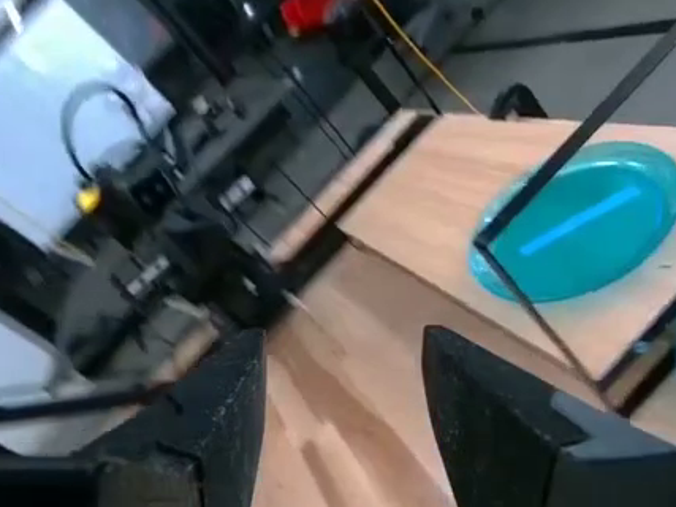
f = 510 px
**Question:** Roughly how far is the point at 466,385 from the point at 510,260 in the actual scene? (Unit: meters) Roughly is fine.
**Answer:** About 0.4 m

**Question:** Compare the depth of the point at 510,260 and the point at 70,198. Which is farther?
**Answer:** The point at 70,198

**Question:** Report the depth value at the point at 545,94. (Unit: meters) Roughly is fine.
**Answer:** About 2.3 m

**Question:** does the point at 336,37 sit closer to the lens than the point at 466,385 does
**Answer:** No

**Question:** How far is the point at 114,355 from me, looking through this camera? (Unit: meters) Roughly is fine.
**Answer:** About 1.0 m

**Question:** Distance, the point at 588,100 to the point at 545,94? (Unit: meters) Roughly is fine.
**Answer:** About 0.3 m

